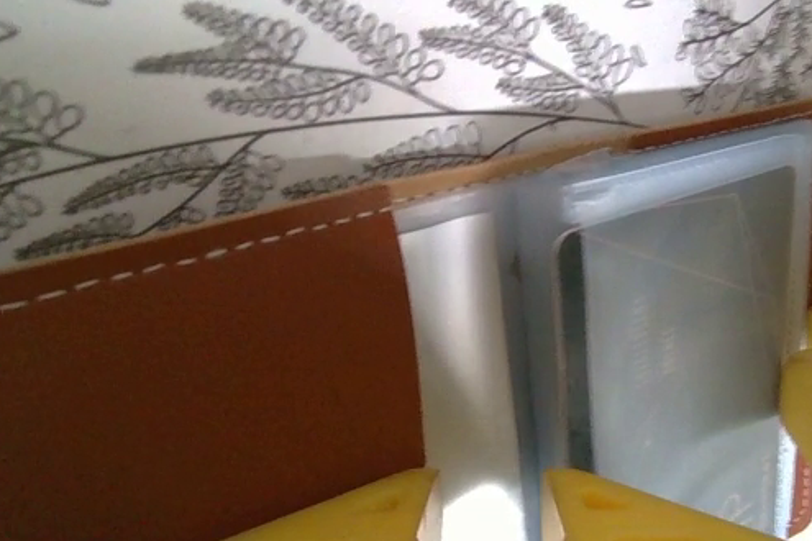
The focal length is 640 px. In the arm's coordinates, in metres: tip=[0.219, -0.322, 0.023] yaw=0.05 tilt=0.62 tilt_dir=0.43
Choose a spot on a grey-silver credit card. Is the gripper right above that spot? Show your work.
Grey-silver credit card: pixel (686, 327)
Going straight down, the gripper lands at: (470, 478)
Offset right in the image ≈ 0.034 m
Offset up in the image ≈ 0.021 m
Image right, in the arm's axes = (cos(yaw), sin(yaw)) = (cos(0.05), sin(0.05)) = (0.999, 0.050)
Image up, in the arm's axes = (-sin(yaw), cos(yaw)) = (-0.050, 0.999)
Move = offset right × image right + offset up × image up = 0.034 × (0.999, 0.050) + 0.021 × (-0.050, 0.999) = (0.033, 0.023) m
New position = tip + move = (0.219, -0.322) + (0.033, 0.023) = (0.252, -0.299) m
Length of the move = √(0.033² + 0.023²) = 0.040 m
Lined up (within 0.02 m)? 0.040 ≥ 0.02, so no
